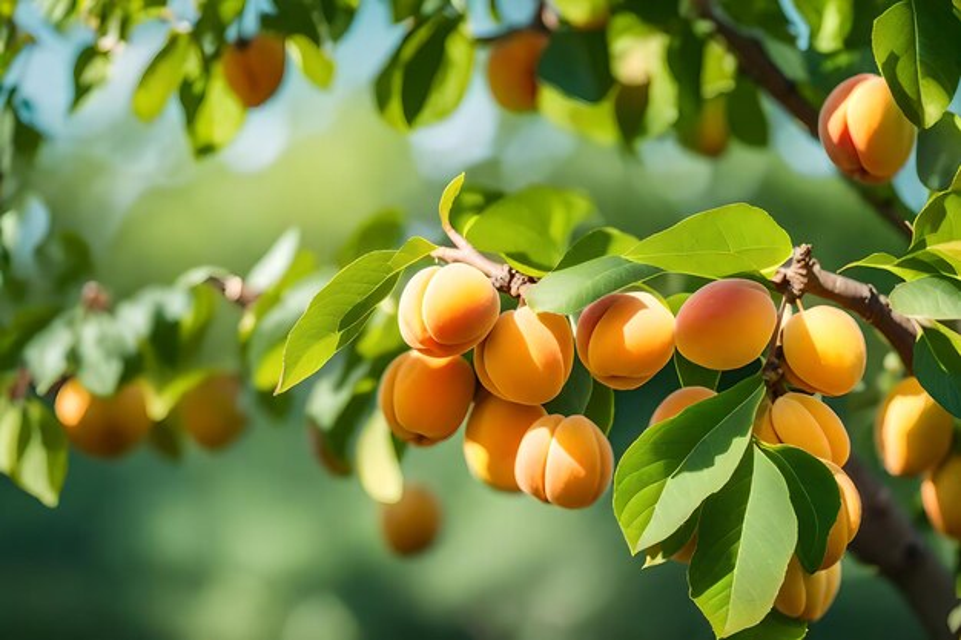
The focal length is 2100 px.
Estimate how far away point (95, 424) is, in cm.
146.6
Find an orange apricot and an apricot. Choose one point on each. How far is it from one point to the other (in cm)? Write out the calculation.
Orange apricot: at (725, 324), depth ≈ 88.6 cm
Apricot: at (865, 129), depth ≈ 100.6 cm
Gap across the image ≈ 12.4 cm
Depth gap = 100.6 - 88.6 = 12.0 cm
Total distance = √(gap across the image² + depth gap²) = √(12.4² + 12.0²) = 17.3 cm
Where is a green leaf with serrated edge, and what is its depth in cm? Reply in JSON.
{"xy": [682, 464], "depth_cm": 88.0}
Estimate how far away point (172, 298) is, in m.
1.375
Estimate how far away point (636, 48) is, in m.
1.410
